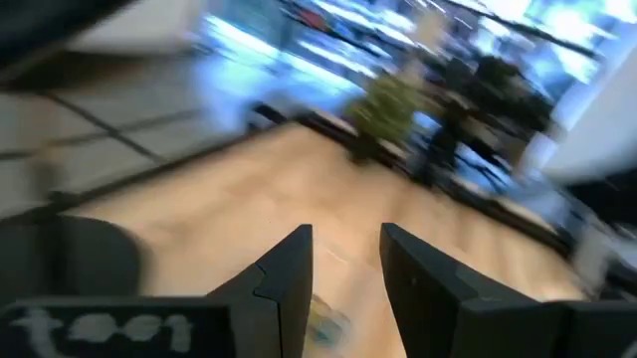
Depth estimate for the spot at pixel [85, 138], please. around 200 centimeters
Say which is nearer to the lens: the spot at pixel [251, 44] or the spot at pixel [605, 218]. the spot at pixel [605, 218]
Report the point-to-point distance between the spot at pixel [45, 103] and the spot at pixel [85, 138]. around 50 centimeters
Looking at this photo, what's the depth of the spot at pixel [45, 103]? around 217 centimeters
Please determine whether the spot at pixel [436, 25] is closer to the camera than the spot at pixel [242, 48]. yep
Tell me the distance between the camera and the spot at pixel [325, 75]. around 443 centimeters
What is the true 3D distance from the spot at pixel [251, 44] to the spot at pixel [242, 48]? around 15 centimeters
